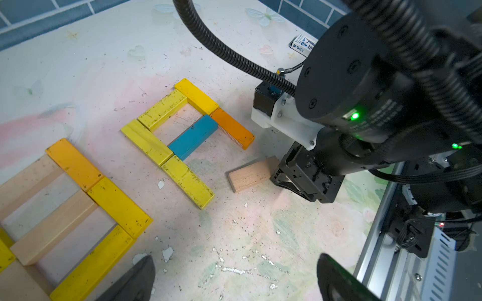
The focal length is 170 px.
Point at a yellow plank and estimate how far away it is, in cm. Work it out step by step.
Position in the image: (196, 189)
Endpoints: (167, 160), (209, 202)
Size in pixels = sqrt((209 - 167)^2 + (202 - 160)^2) = 59 px
Actual size ≈ 8.9 cm
Depth = focal length * actual size / size in pixels = 170 * 8.9 / 59 = 25.6 cm
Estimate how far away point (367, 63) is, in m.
0.08
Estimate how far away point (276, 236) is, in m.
0.26
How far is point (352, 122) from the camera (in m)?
0.10
